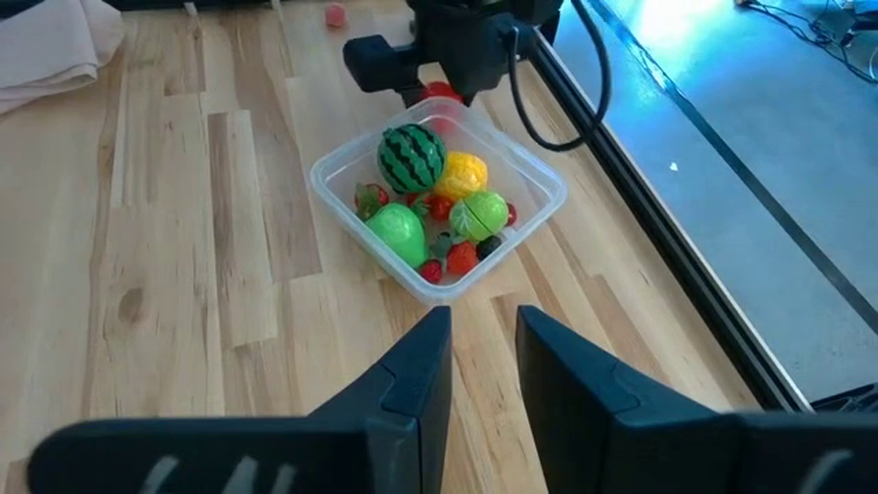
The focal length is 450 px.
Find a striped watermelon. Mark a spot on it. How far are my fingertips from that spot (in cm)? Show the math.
Where the fingertips would meet: pixel (484, 325), depth ≈ 10.9 cm
Striped watermelon: pixel (410, 157), depth ≈ 38.3 cm
Ahead = object depth − fingertip depth = 38.3 − 10.9 = 27.4 cm
Right of the fingertips ≈ -3.7 cm
Down from the fingertips ≈ -9.8 cm
Straight-line distance = √(ahead² + right² + down²) = √(27.4² + (-3.7)² + (-9.8)²) = 29.3 cm
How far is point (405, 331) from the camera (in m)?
0.376
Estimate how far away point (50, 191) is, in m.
0.416
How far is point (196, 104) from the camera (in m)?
0.500
